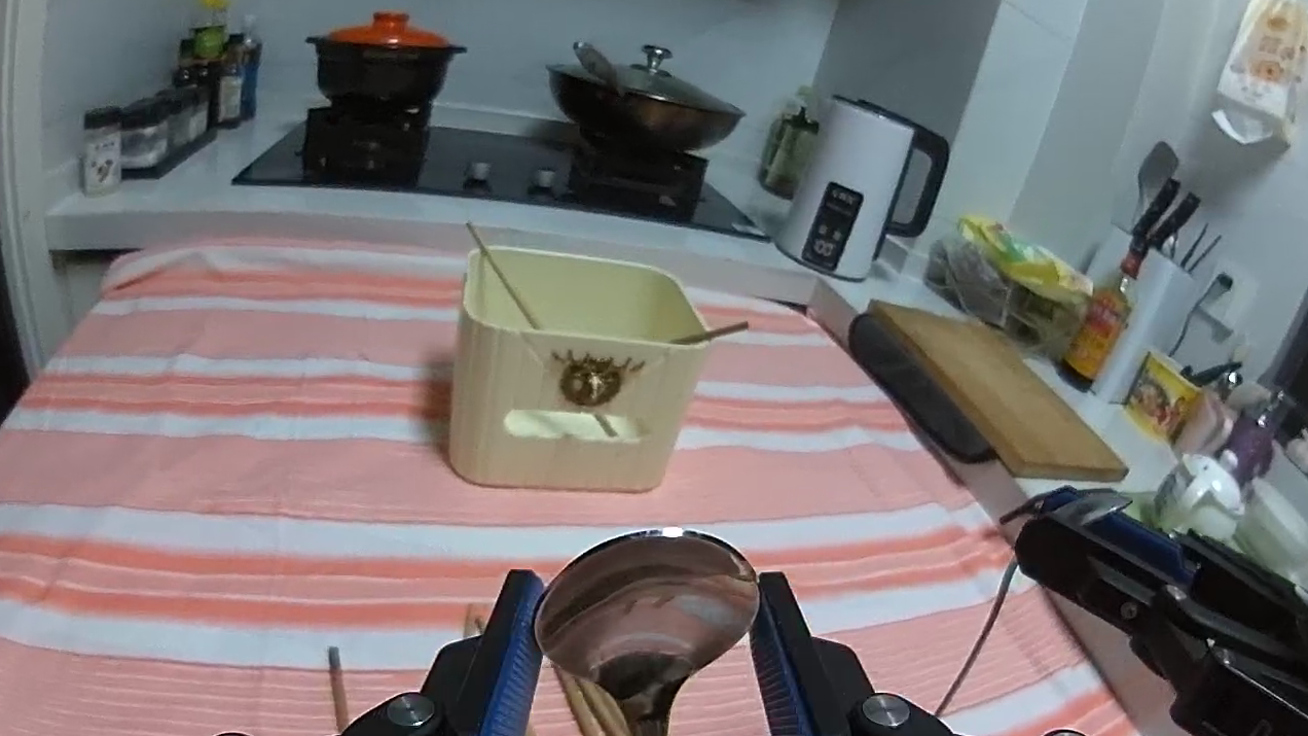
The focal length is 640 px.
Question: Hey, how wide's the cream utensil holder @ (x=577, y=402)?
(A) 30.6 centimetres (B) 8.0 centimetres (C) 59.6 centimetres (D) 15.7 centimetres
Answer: (D) 15.7 centimetres

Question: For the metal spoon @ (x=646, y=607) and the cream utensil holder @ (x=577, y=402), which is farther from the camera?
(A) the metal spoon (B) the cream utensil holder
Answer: (B) the cream utensil holder

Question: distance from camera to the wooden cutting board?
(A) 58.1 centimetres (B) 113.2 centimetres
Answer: (A) 58.1 centimetres

